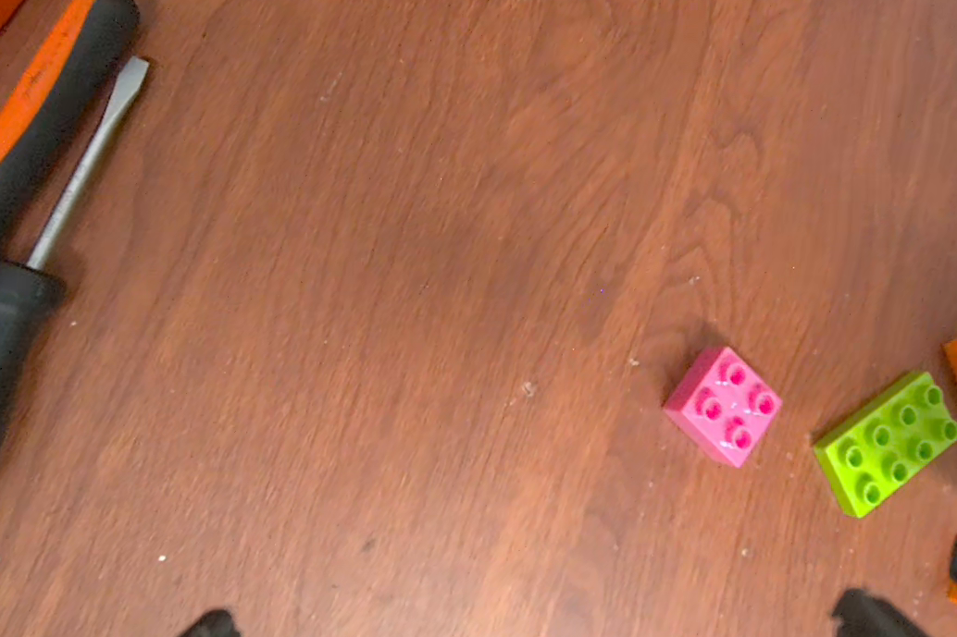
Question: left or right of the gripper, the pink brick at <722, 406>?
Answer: right

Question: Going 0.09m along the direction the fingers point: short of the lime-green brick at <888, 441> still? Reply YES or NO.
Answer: YES

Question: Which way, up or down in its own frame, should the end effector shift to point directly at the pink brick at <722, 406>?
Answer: down

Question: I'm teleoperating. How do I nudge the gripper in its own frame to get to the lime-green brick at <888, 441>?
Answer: right 0.151m; down 0.100m; forward 0.153m

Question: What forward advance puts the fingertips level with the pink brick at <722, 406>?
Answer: 0.134m

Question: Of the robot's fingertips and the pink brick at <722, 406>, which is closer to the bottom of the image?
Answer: the robot's fingertips

